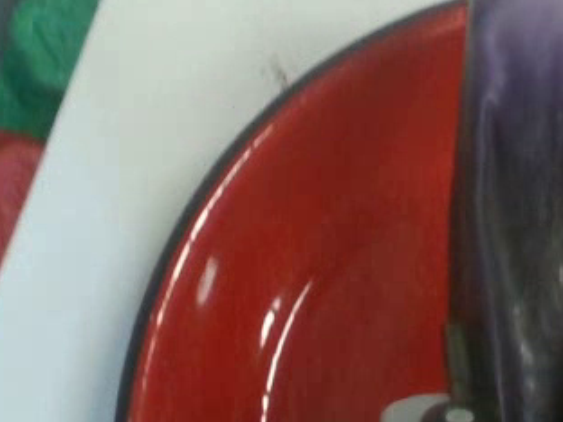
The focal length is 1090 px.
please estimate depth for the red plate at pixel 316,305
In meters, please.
0.301 meters

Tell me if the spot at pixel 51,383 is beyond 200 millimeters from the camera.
yes

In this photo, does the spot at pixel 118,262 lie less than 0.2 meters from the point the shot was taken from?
no

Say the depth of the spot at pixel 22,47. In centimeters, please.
55.8 centimeters

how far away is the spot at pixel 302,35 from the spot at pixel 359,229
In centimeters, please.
6.6 centimeters

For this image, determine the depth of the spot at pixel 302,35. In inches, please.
13.0 inches

